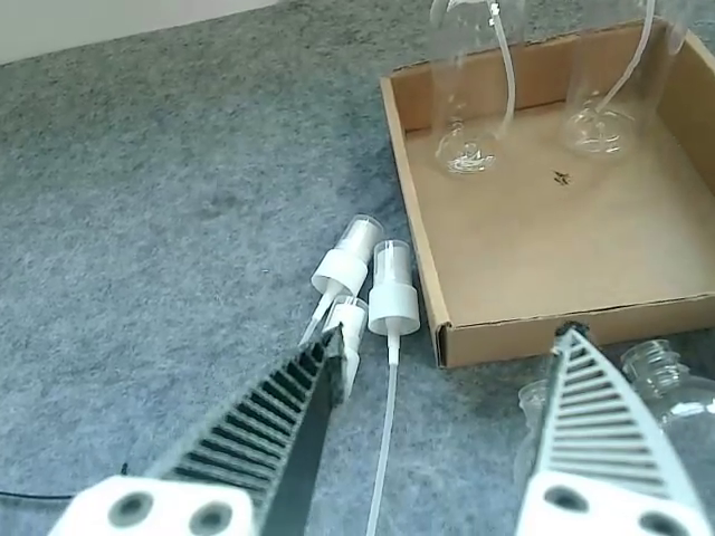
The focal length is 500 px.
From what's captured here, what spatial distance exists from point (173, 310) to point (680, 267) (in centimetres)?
24.1

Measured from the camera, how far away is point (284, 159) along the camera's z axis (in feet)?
0.998

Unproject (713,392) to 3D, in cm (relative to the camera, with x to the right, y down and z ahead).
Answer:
(12.6, 4.4, 17.9)

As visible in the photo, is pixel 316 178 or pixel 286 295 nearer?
pixel 286 295

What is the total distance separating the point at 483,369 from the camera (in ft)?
0.708

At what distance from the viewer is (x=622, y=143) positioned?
0.268 metres

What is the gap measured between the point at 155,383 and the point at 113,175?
15.2 cm

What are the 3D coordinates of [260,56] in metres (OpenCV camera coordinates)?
(-0.069, -0.152, 0.364)

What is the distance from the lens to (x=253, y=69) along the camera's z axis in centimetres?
35.7

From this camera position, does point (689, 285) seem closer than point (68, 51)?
Yes

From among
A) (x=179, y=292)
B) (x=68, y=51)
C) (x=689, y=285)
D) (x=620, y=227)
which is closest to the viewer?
(x=689, y=285)

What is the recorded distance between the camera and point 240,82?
0.352 metres

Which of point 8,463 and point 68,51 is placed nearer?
point 8,463

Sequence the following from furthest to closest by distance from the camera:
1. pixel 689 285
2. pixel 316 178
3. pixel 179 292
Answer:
pixel 316 178 > pixel 179 292 > pixel 689 285

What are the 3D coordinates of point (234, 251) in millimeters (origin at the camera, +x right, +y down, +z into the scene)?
(-66, -8, 272)

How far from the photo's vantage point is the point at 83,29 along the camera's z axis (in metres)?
0.402

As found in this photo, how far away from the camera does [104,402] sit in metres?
0.236

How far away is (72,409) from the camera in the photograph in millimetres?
237

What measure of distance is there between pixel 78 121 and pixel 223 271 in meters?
0.188

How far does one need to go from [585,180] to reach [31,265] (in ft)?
1.012

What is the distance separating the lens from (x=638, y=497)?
0.251 ft

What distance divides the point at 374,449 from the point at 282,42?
0.295 metres

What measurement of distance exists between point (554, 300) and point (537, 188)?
0.066m
